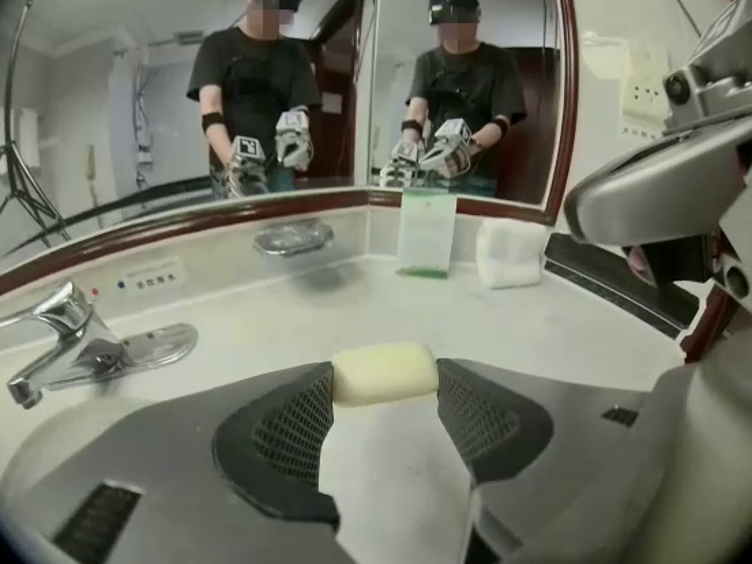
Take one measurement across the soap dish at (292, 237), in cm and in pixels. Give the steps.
Real size ≈ 10.7 cm
Edge pixels: (255, 243), (332, 232)
Apparent size = sqrt((332 - 255)^2 + (243 - 232)^2) = 78 px
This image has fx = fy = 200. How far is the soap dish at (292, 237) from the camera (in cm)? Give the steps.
Distance from the camera = focal length * real size / apparent size = 200 * 10.7 / 78 = 27.4 cm
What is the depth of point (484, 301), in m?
0.29
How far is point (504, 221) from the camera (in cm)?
32.7
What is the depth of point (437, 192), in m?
0.33
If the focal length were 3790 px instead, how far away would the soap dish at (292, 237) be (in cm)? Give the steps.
Distance from the camera = focal length * real size / apparent size = 3790 * 10.7 / 78 = 519.9 cm
